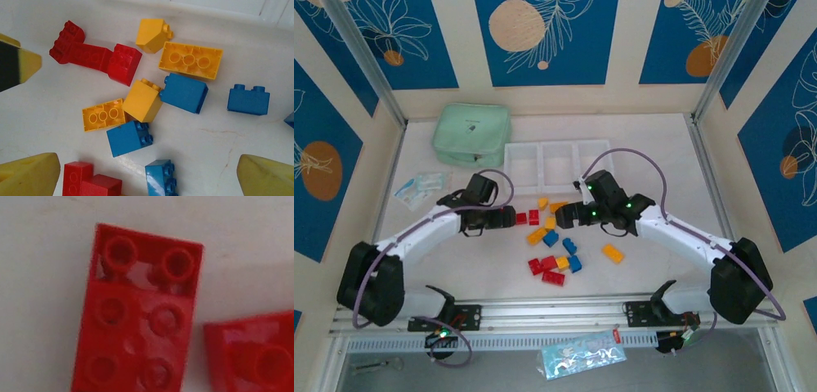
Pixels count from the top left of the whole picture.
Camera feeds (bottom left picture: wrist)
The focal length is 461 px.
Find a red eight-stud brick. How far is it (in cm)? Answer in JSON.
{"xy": [133, 339], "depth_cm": 13.0}
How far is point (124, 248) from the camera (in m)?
0.128
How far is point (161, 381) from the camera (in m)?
0.134
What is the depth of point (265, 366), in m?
0.138
